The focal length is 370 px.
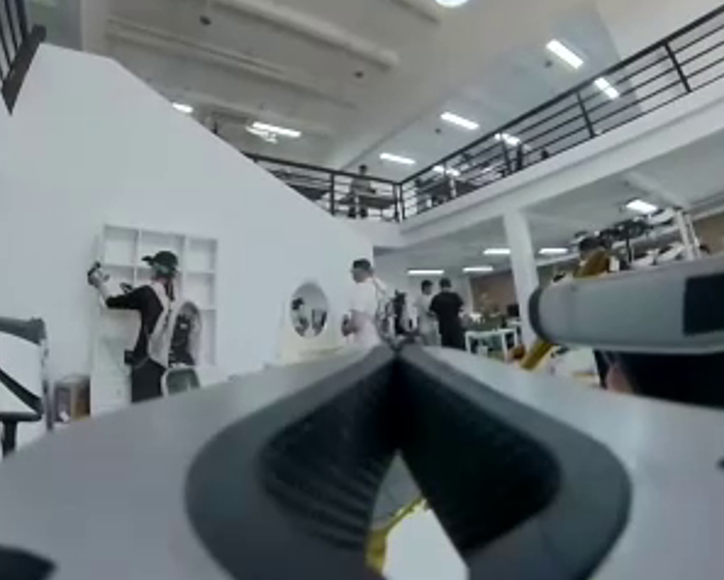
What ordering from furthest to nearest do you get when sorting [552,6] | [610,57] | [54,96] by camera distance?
[610,57]
[552,6]
[54,96]

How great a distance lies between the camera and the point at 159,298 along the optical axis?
2.424 m

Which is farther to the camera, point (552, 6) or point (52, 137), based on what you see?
point (552, 6)

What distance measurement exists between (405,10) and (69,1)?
191.15 inches

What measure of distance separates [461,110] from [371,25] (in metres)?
2.657

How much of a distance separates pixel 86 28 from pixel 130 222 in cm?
328.4

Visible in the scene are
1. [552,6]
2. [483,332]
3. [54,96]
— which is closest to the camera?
[54,96]

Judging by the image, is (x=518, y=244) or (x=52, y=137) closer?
(x=52, y=137)

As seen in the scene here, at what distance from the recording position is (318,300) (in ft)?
12.477

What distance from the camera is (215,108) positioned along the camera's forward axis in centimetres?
654.1

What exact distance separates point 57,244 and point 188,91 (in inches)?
204.40

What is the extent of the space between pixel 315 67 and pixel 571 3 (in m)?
4.474

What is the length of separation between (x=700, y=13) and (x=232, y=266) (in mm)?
5523

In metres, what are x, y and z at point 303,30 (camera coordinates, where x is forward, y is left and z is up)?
(4.757, 1.020, 3.980)

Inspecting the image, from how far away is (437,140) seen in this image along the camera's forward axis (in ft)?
25.323

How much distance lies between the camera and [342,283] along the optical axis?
4.007 metres

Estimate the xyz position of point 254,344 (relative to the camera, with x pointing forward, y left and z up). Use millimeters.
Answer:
(3301, 928, -497)

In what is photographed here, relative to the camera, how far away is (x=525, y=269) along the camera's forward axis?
4.518 meters

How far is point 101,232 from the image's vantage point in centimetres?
264.2

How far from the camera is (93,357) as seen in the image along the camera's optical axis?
8.283 feet

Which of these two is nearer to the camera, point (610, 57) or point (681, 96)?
point (681, 96)

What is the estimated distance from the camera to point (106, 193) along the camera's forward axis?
2.679m

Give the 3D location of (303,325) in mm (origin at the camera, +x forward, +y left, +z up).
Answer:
(3657, 559, -346)
